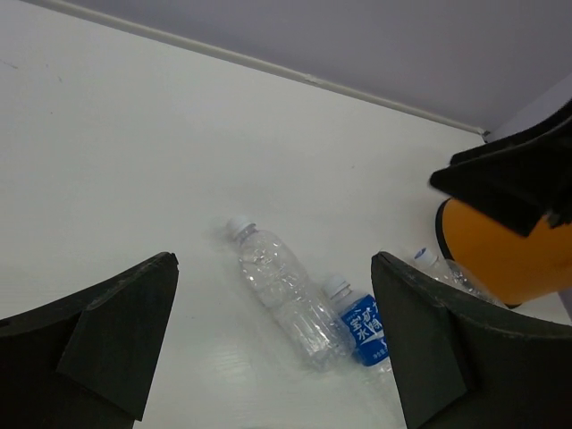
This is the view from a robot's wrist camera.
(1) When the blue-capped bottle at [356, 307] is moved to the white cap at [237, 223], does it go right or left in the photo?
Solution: left
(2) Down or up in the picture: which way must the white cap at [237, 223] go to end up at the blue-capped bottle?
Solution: down
